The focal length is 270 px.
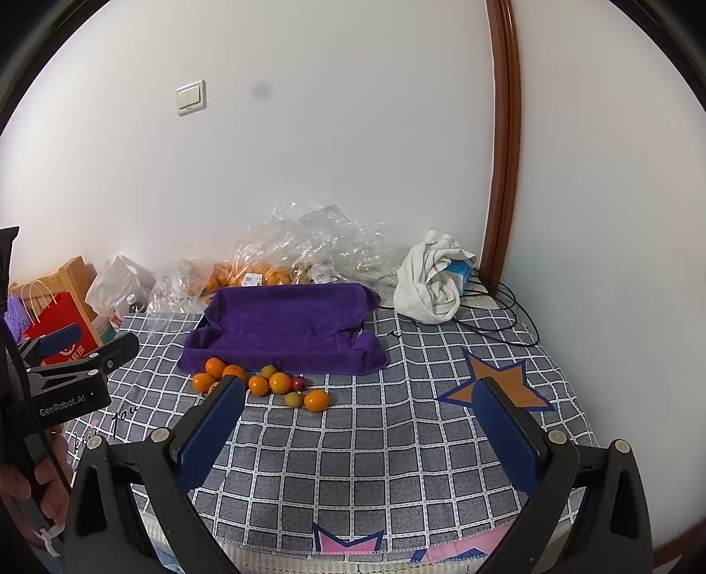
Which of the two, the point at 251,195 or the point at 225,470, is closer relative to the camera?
the point at 225,470

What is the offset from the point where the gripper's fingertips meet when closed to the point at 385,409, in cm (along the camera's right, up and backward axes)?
(3.8, -12.1, -24.1)

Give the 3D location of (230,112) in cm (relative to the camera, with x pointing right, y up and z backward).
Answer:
(-31.7, 46.6, -50.2)

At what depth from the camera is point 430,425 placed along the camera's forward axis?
335 mm

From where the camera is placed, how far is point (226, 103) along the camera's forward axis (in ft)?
1.595

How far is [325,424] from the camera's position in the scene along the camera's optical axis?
0.351 meters

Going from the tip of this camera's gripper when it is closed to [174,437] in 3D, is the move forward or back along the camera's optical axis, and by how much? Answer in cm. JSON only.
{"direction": "back", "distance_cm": 6.5}

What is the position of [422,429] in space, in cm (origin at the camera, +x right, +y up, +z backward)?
(8.6, -17.4, -32.9)

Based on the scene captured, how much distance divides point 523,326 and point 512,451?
0.543m

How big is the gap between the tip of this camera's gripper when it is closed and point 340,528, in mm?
241

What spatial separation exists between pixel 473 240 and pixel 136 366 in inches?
35.54

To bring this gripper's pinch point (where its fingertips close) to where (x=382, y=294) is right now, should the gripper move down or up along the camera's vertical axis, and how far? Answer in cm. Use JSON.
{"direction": "up", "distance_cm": 5.0}

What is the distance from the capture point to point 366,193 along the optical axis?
2.120ft

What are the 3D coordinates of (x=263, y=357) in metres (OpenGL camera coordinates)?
(-0.155, -0.093, -0.418)

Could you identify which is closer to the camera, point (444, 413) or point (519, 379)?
point (444, 413)

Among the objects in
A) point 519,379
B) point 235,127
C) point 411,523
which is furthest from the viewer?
point 235,127

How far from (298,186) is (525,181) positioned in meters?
0.567

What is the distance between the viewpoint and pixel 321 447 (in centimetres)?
31.5

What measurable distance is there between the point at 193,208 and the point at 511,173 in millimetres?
855

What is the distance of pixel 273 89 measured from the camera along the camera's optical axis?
0.485m

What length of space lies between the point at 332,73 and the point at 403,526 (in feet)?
2.735

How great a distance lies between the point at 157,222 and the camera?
2.082 ft

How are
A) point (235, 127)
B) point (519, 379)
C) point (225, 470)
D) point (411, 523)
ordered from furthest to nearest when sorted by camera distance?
1. point (235, 127)
2. point (519, 379)
3. point (225, 470)
4. point (411, 523)

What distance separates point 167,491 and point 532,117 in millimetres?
771

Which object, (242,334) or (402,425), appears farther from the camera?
(242,334)

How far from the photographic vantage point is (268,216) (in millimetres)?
645

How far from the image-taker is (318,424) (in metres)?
0.350
